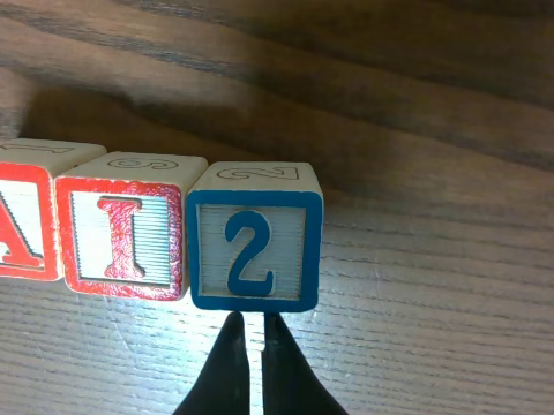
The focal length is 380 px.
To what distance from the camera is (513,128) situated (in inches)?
4.13

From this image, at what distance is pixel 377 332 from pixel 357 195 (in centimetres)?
4.8

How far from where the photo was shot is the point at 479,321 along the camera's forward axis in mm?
123

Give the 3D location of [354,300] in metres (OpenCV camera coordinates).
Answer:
(0.024, 0.029, 0.122)

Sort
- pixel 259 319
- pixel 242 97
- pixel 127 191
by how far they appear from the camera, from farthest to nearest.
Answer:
pixel 259 319, pixel 242 97, pixel 127 191

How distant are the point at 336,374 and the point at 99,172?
0.332 ft

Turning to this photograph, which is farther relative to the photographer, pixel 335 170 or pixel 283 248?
pixel 335 170

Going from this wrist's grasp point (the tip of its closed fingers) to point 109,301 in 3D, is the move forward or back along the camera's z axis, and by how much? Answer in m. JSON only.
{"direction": "forward", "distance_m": 0.029}

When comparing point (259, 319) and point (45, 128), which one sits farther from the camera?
point (259, 319)

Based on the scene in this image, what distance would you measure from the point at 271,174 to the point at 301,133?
20mm

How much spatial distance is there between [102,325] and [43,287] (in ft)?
0.079

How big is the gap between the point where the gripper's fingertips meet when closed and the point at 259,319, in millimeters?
31

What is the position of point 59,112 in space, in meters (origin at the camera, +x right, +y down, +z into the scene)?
(-0.064, -0.028, 0.104)

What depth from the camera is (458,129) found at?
105mm

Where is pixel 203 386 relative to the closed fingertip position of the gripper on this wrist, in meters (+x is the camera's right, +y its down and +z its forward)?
(-0.003, -0.005, -0.034)

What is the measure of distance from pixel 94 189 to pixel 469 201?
0.100 m

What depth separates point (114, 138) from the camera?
106mm

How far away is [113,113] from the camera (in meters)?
0.104

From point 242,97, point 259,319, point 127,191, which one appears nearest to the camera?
point 127,191

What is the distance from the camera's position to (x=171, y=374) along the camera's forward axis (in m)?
0.132

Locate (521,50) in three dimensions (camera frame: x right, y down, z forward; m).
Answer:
(0.061, -0.040, 0.099)

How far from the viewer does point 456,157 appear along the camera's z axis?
10.7 centimetres

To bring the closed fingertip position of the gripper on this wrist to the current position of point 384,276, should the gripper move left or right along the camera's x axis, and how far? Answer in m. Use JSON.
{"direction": "right", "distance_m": 0.042}

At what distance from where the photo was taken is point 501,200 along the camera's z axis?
0.364 ft

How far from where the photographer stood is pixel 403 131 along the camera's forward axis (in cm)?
10.5

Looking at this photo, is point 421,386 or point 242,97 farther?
point 421,386

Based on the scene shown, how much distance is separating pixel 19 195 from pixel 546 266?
0.144 m
